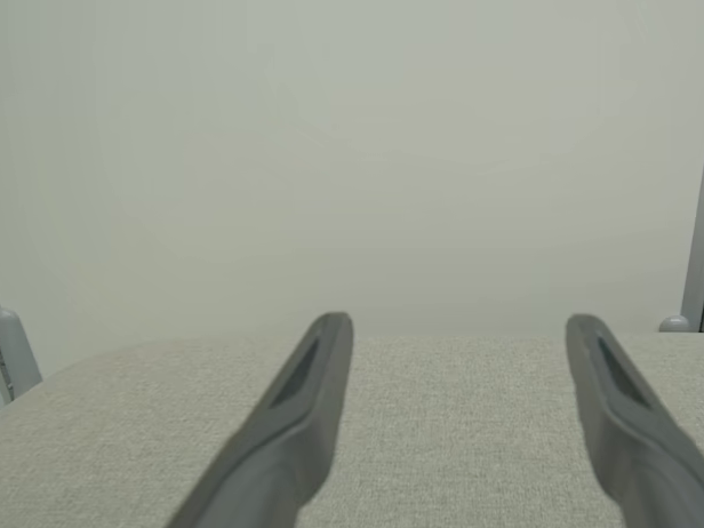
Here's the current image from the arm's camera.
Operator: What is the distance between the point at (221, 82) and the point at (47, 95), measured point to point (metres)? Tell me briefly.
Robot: The point at (221, 82) and the point at (47, 95) are 0.233 metres apart.
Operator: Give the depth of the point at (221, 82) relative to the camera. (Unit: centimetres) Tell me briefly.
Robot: The point at (221, 82) lies at roughly 73.9 centimetres from the camera.
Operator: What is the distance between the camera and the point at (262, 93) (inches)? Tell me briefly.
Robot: Looking through the camera, the point at (262, 93) is about 28.8 inches away.
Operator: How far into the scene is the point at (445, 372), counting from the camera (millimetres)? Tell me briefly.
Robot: The estimated depth of the point at (445, 372) from the camera is 406 millimetres.
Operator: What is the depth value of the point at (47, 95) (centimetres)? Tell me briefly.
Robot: The point at (47, 95) has a depth from the camera of 80.4 centimetres.
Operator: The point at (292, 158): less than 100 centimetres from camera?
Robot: yep
